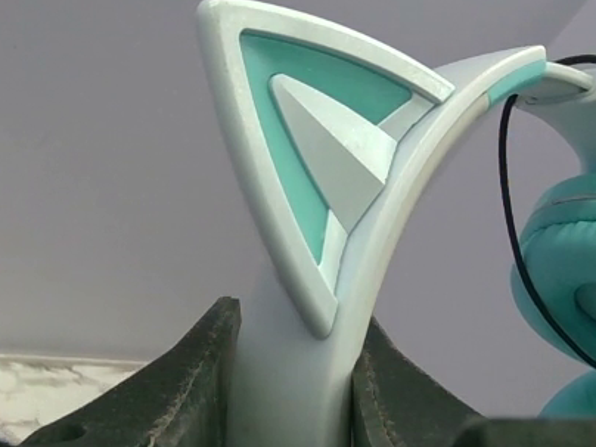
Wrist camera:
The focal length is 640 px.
Query: Is it more than 40 centimetres from the camera to pixel x=117, y=347?
Result: yep
Query: Is it more than 40 centimetres from the camera to pixel x=30, y=365?
Result: yep
Query: Is it more than 3 centimetres from the camera to pixel x=413, y=424?
Result: yep
Query: Is it more than 64 centimetres from the camera to pixel x=102, y=283?
Result: yep
Query: Is it more than 100 centimetres from the camera to pixel x=37, y=140?
Result: nope
Query: Is it more than 5 centimetres from the camera to pixel x=345, y=192?
Result: yep
Query: Using depth, how far is pixel x=30, y=365 from pixel x=102, y=283? Answer in centimetres.
Result: about 14.4 centimetres
Query: Distance of pixel x=345, y=192 relative to pixel x=95, y=441? Answer in centimetres.
Result: about 5.9 centimetres
